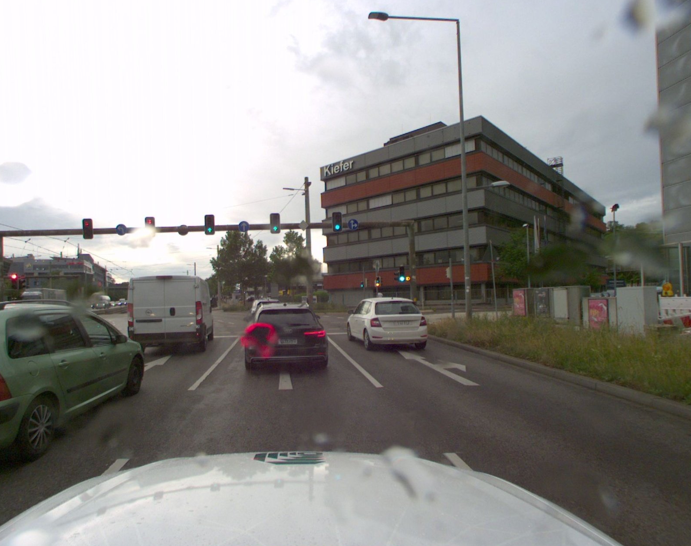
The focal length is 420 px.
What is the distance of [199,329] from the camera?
10911 millimetres

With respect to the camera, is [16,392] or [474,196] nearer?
[16,392]

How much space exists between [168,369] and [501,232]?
4798 centimetres

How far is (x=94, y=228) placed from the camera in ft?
66.8

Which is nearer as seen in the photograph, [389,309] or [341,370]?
[341,370]

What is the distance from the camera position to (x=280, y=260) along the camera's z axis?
44912 millimetres

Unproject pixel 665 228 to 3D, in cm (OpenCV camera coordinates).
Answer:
(1507, -206, 2306)

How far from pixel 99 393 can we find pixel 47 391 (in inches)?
53.2

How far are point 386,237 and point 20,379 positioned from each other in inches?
2094

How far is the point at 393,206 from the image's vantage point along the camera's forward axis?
5496 cm

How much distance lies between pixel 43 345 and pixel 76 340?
0.99 metres

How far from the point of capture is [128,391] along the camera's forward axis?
603cm

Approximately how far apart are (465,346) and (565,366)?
3.74 m

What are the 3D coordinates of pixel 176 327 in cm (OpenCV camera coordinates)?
(-464, 146, 1081)

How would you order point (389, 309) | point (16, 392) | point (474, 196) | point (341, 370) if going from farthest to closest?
point (474, 196) > point (389, 309) > point (341, 370) > point (16, 392)

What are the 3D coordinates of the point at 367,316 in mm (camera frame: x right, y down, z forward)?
(514, 1213, 11925)

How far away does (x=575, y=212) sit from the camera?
265ft

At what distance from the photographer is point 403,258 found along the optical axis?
54702 mm

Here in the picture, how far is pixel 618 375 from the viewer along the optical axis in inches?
284

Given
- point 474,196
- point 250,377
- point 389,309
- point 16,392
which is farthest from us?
point 474,196

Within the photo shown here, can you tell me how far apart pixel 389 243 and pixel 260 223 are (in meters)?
34.8

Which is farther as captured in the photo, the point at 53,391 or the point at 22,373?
the point at 53,391

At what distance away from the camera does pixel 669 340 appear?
28.3 feet
